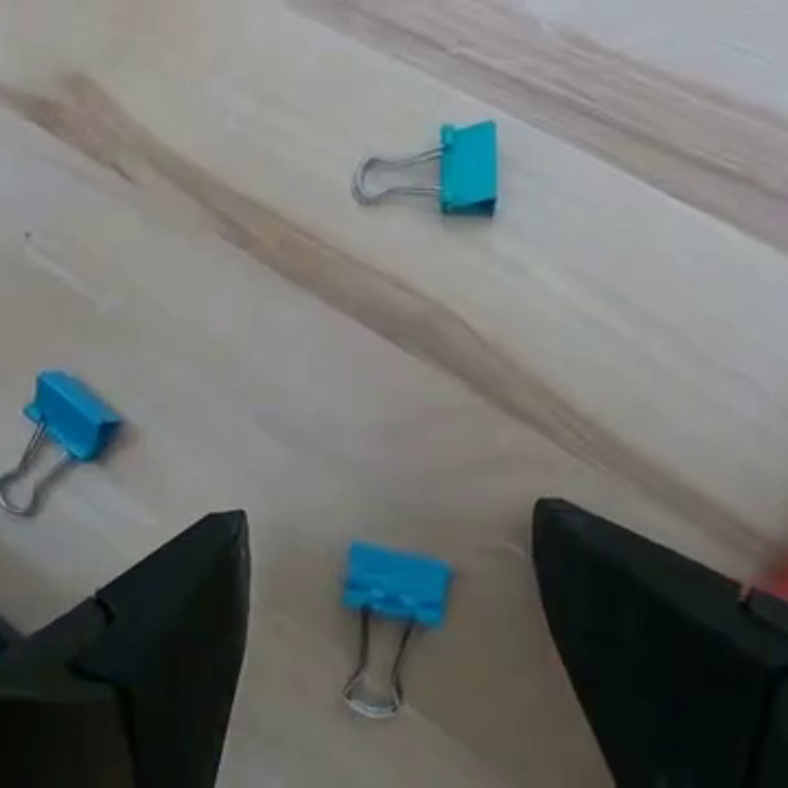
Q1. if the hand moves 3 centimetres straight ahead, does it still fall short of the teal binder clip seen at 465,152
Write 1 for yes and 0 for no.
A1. 1

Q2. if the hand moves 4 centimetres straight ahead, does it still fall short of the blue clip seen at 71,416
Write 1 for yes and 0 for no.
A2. 0

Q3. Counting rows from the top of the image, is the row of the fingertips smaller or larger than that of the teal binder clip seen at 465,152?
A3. larger

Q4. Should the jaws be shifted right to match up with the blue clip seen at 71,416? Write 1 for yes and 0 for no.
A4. 0

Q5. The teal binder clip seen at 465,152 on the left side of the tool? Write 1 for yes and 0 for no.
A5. 0

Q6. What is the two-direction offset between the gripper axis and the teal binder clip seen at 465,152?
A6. 1.7 centimetres to the right / 5.4 centimetres up

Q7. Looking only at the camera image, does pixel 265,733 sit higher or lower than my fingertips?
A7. lower

